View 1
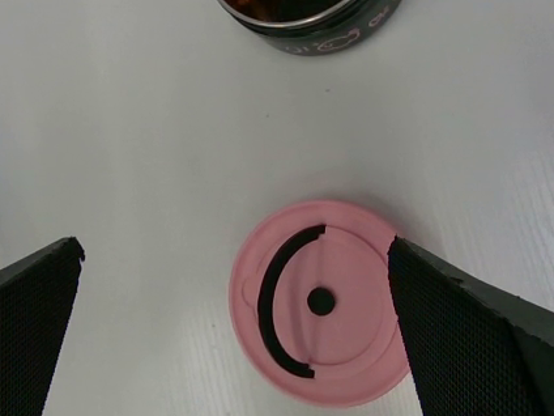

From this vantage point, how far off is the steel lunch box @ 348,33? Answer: 298 millimetres
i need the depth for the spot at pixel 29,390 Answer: 114 millimetres
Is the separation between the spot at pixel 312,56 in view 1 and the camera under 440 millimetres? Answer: yes
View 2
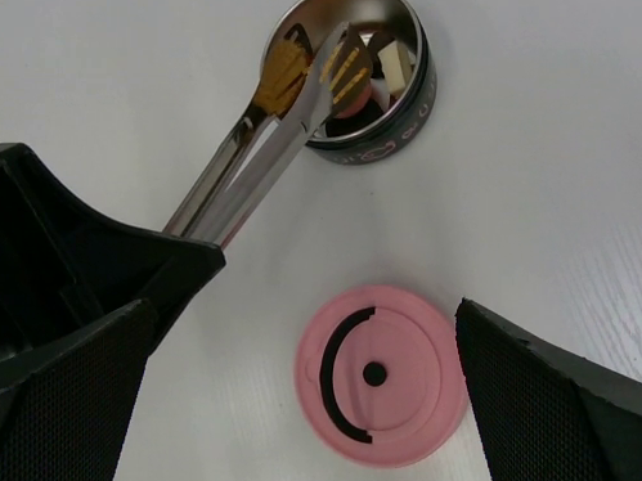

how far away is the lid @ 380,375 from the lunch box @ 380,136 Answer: 162 millimetres
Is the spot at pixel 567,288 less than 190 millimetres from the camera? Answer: no
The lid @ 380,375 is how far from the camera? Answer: 343 millimetres
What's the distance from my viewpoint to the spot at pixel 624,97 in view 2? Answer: 326 millimetres
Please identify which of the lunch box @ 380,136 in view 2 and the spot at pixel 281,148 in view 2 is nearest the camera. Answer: the spot at pixel 281,148 in view 2
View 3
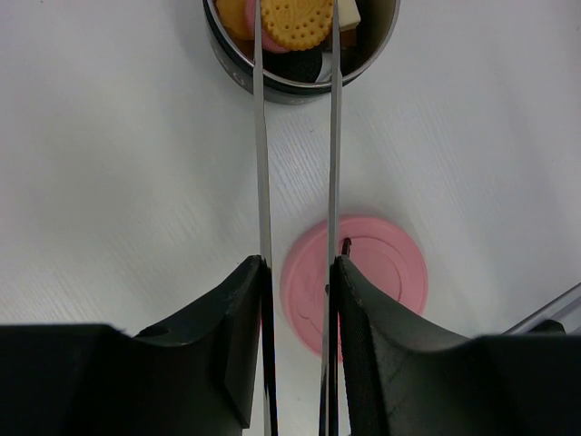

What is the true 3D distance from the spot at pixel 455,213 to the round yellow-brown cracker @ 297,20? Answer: 206 millimetres
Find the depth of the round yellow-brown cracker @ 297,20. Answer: 223 millimetres
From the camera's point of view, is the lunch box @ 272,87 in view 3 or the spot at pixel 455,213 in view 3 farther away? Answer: the spot at pixel 455,213 in view 3
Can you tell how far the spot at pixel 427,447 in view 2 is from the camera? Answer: 324 millimetres
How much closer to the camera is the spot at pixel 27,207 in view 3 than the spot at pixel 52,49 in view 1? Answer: 178 millimetres
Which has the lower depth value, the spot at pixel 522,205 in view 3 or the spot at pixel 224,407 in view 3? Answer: the spot at pixel 224,407 in view 3
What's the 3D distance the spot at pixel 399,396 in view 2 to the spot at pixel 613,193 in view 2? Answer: 190 millimetres
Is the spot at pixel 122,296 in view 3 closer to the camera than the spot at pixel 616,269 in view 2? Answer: yes
